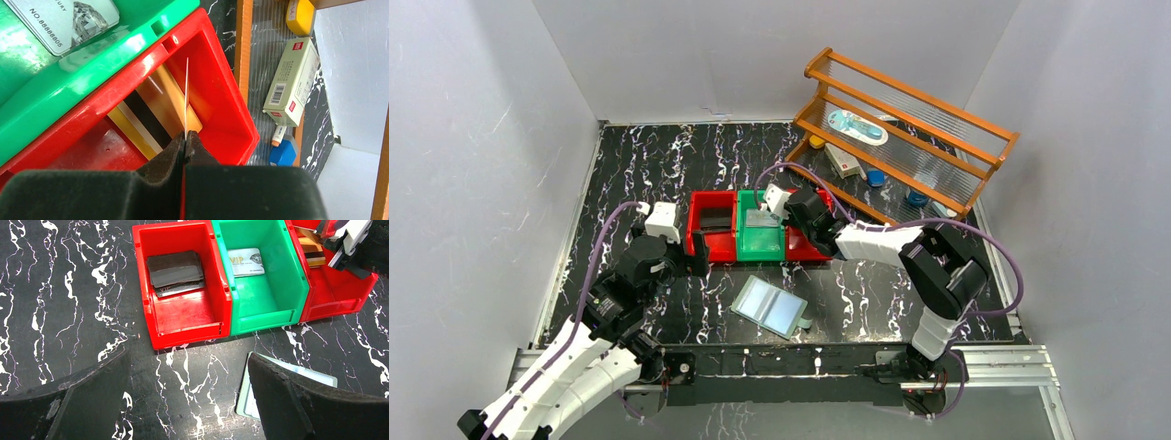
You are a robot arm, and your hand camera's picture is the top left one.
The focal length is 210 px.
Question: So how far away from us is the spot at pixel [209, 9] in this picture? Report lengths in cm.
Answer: 22.9

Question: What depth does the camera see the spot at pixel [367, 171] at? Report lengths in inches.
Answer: 20.8

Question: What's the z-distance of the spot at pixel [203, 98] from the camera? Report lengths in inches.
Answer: 7.1

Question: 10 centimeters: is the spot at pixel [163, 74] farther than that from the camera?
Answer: yes

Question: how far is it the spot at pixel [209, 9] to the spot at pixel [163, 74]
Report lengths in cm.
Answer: 10.3

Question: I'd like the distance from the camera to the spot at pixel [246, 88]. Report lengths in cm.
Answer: 25.2

